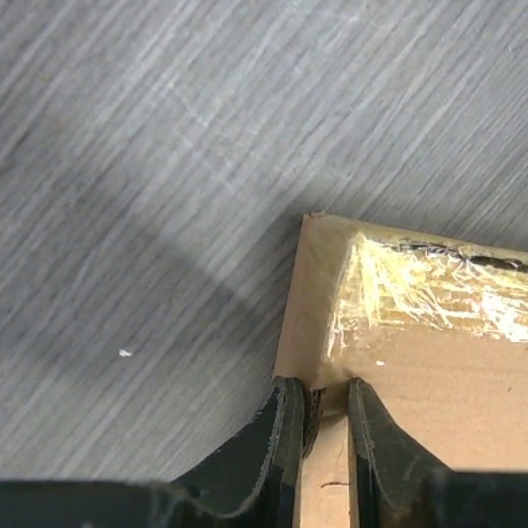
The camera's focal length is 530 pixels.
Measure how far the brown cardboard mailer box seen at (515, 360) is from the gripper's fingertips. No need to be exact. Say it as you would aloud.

Six centimetres.

